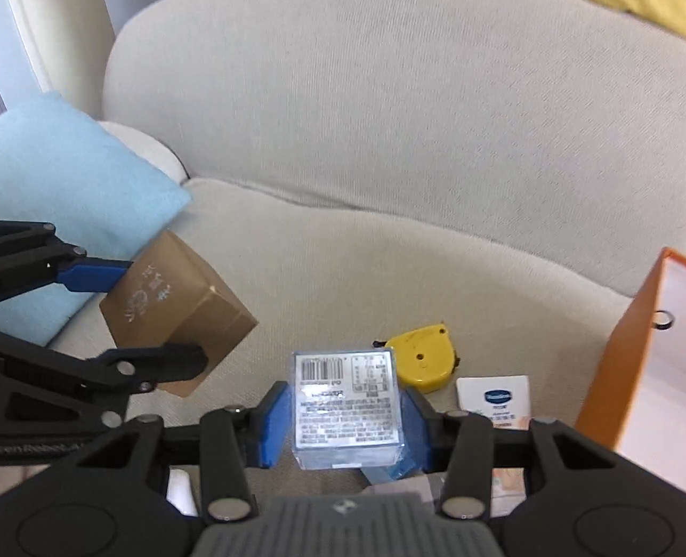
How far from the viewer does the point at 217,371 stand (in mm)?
319

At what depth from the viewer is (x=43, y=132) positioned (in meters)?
0.352

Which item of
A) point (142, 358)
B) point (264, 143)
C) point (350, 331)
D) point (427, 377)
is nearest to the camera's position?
point (142, 358)

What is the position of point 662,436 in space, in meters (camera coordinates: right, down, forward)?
(0.249, 0.119, 0.219)

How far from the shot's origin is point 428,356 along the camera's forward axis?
0.926 ft

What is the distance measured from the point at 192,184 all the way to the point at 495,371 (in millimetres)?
452

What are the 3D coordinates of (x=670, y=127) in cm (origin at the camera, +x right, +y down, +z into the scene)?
(31.5, -15.1, 27.0)

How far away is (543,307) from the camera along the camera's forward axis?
32.3 cm

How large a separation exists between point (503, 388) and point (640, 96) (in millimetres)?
307

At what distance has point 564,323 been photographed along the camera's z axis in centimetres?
30.9

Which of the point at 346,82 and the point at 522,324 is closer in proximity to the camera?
the point at 522,324

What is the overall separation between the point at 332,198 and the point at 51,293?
1.151ft

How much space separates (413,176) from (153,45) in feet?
1.544

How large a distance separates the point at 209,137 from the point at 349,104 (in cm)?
22.8

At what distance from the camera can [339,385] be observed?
0.476 feet

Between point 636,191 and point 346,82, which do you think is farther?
point 346,82

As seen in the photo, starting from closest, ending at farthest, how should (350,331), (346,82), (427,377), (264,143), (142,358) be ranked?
(142,358) < (427,377) < (350,331) < (346,82) < (264,143)

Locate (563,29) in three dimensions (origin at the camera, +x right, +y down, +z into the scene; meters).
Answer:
(0.212, -0.246, 0.291)

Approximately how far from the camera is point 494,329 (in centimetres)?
31.4

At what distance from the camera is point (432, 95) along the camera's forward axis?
378 millimetres

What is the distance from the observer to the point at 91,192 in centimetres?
37.9

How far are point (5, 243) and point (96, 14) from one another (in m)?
1.559
